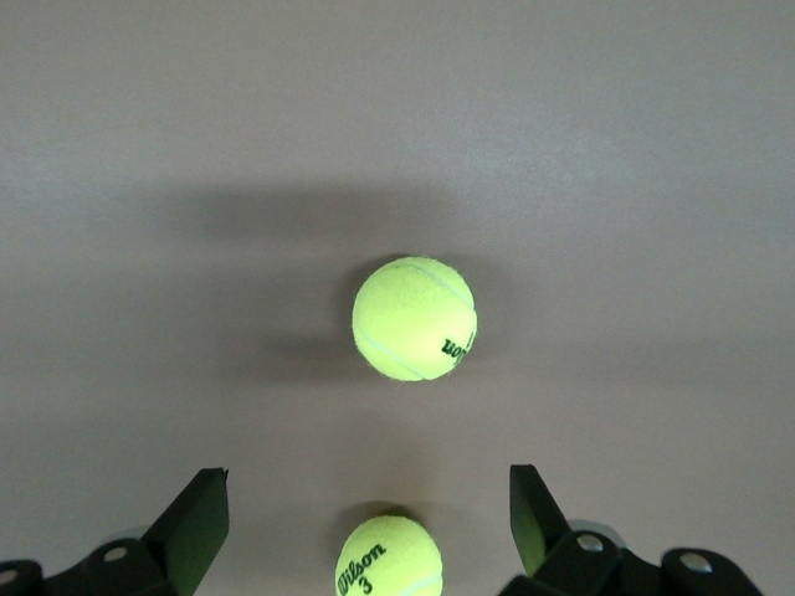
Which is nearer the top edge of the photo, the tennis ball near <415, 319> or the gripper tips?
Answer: the tennis ball near <415, 319>
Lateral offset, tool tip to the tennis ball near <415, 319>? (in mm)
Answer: right by 19 mm
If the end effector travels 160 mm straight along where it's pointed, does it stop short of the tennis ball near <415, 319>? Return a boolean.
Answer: false
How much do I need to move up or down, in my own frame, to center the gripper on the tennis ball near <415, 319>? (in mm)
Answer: up by 40 mm
